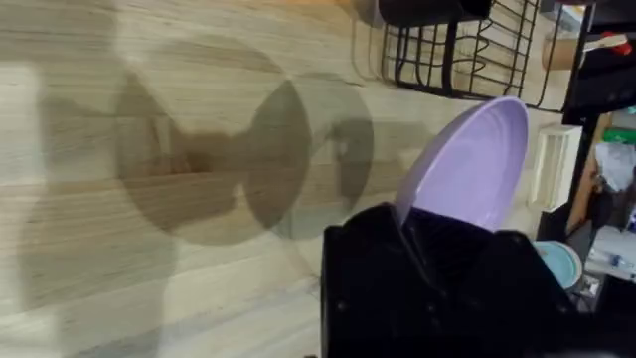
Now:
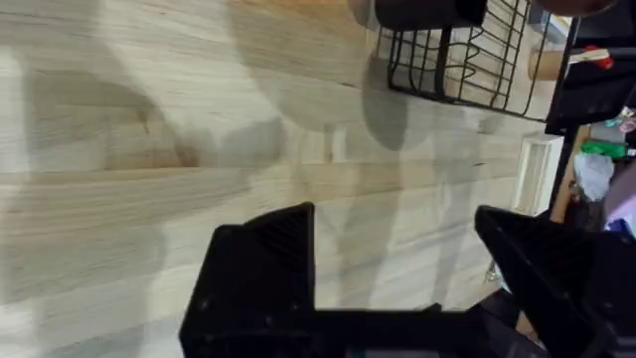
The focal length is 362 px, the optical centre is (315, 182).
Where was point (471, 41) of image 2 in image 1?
[480, 33]
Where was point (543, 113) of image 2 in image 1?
[558, 104]
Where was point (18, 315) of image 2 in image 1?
[39, 322]
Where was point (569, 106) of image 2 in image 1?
[587, 95]
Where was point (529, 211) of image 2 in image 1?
[547, 204]
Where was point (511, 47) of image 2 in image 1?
[523, 37]
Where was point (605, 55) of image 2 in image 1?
[623, 40]
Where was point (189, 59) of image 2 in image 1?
[195, 66]
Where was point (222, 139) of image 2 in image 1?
[230, 144]
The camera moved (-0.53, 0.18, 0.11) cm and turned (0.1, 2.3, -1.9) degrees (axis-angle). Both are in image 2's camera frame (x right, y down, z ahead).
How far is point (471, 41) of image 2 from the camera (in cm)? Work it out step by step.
Same point in image 1: (480, 33)
Lens distortion: small
Corrected for the turn = (480, 33) rotated by (-0.1, -2.3, 1.9) degrees = (467, 42)
Disparity in x = 467 - 471 = -4 px, too small to triangulate
Depth: about 57.4 cm
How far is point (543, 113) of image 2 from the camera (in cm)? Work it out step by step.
Same point in image 1: (558, 104)
Lens distortion: small
Corrected for the turn = (558, 104) rotated by (-0.1, -2.3, 1.9) degrees = (540, 114)
Disparity in x = 540 - 543 = -3 px, too small to triangulate
Depth: about 88.1 cm
